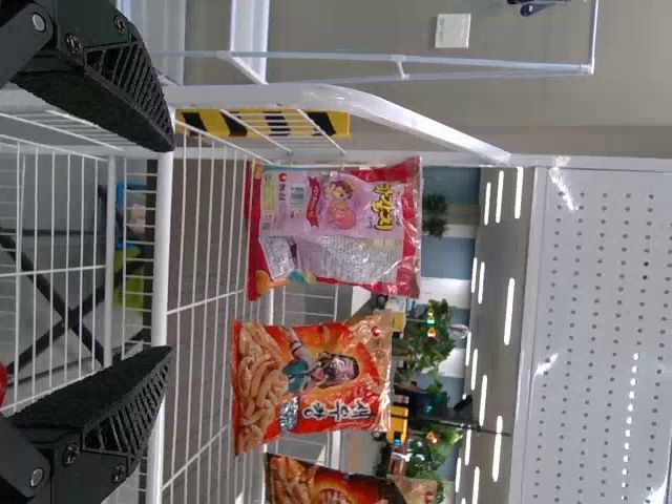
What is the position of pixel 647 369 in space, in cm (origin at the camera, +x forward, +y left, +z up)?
(49.2, -37.6, -14.6)

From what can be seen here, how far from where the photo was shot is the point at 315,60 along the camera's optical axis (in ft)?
5.30

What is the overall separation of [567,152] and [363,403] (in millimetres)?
1658

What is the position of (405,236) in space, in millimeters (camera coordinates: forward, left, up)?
(512, -87, 14)

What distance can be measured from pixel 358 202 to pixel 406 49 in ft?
4.18

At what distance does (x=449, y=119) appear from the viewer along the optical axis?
1.50 meters

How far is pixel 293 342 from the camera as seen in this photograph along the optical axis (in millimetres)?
522

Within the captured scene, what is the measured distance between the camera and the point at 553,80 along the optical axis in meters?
1.42

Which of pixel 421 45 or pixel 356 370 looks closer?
pixel 356 370

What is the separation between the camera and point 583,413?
50.8 cm

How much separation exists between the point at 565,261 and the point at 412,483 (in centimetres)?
32.6

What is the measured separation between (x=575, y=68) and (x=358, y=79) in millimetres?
697

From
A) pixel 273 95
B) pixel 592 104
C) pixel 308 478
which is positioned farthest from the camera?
pixel 592 104

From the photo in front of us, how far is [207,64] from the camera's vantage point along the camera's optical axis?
170.3 centimetres

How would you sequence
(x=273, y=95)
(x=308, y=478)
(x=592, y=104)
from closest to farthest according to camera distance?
1. (x=273, y=95)
2. (x=308, y=478)
3. (x=592, y=104)

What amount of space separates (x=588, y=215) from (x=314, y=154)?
1.166 feet

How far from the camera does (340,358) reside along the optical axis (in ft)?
1.72

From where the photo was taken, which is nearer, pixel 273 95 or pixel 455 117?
pixel 273 95

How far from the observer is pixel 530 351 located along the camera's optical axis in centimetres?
51.7

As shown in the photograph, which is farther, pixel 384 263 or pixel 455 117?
pixel 455 117

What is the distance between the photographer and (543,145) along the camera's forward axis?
1.66 metres

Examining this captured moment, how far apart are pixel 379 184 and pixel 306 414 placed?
307mm

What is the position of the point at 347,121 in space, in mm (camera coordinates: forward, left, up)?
(1573, -45, 484)
